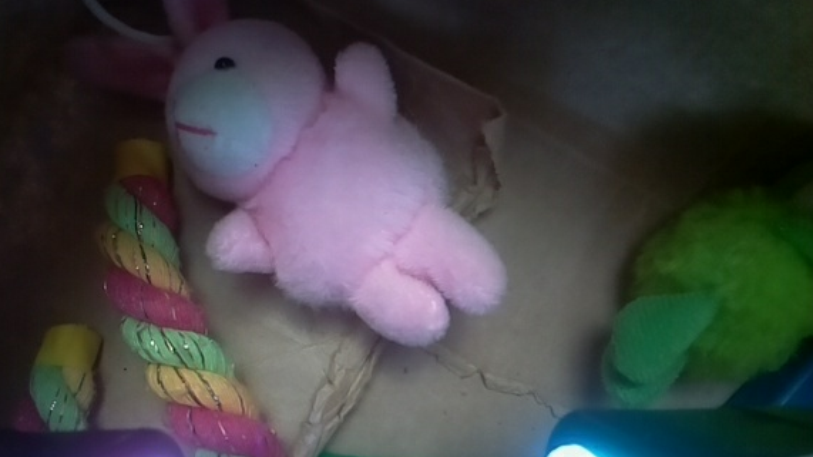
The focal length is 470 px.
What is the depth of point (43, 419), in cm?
10.8
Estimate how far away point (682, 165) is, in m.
0.121
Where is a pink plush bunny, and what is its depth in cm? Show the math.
Location: (333, 180)
Edges: (219, 197), (390, 79)
Size in the image = √((390 - 219)² + (197 - 79)²) = 208 px
True size ≈ 4.4 cm
Distance = focal length × true size / size in the image = 470 × 4.4 / 208 = 9.9 cm
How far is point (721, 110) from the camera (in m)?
0.108
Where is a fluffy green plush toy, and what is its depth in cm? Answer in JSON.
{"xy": [726, 292], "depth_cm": 9.3}
